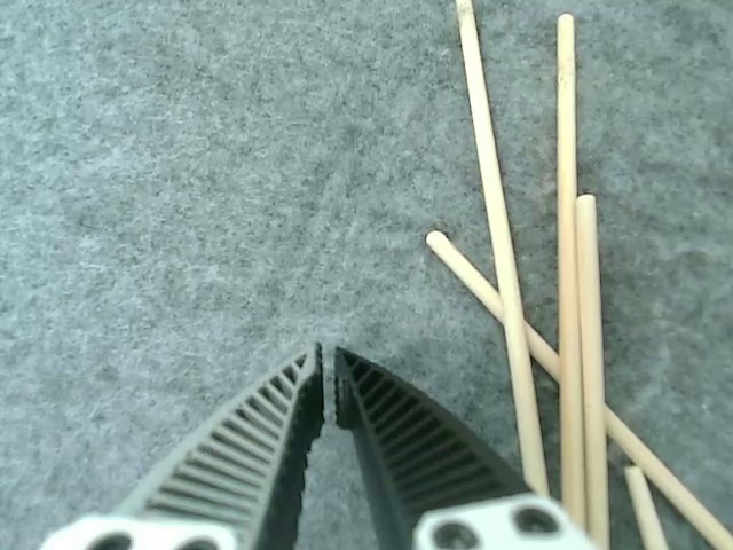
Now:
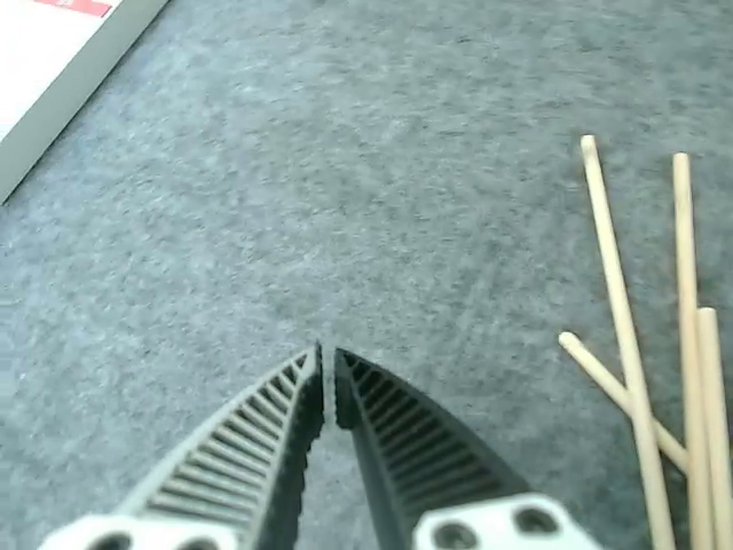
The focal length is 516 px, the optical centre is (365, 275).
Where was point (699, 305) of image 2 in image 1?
[578, 193]
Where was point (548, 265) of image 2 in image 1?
[415, 153]
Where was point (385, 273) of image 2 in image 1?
[219, 169]
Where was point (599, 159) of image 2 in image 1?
[476, 23]
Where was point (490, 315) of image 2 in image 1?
[348, 216]
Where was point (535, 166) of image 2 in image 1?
[401, 30]
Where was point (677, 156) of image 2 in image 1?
[562, 19]
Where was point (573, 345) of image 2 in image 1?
[442, 246]
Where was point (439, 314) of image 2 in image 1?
[286, 218]
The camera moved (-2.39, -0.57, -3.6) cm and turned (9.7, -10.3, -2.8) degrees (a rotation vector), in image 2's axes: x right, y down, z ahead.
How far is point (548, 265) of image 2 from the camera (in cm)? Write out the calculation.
Same point in image 1: (415, 153)
Lens distortion: small
Without the rotation = (415, 153) rotated by (-9.7, 10.3, 2.8) degrees = (513, 245)
Parallax in x = 513 - 548 = -35 px
Pixels from centre = 513 - 365 = 148 px
Depth = (focal length * move right - pixels from centre * move ahead) / parallax = (516 * (-2.39) - 148 * (-3.6)) / (-35) = (-1233.24 - (-532.8)) / (-35) = -700.44 / (-35) = 20.0 cm
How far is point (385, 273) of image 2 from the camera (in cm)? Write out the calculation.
Same point in image 1: (219, 169)
Lens distortion: small
Without the rotation = (219, 169) rotated by (-9.7, 10.3, 2.8) degrees = (320, 256)
Parallax in x = 320 - 385 = -65 px
Pixels from centre = 320 - 365 = -45 px
Depth = (focal length * move right - pixels from centre * move ahead) / parallax = (516 * (-2.39) - (-45) * (-3.6)) / (-65) = (-1233.24 - 162) / (-65) = -1395.24 / (-65) = 21.5 cm
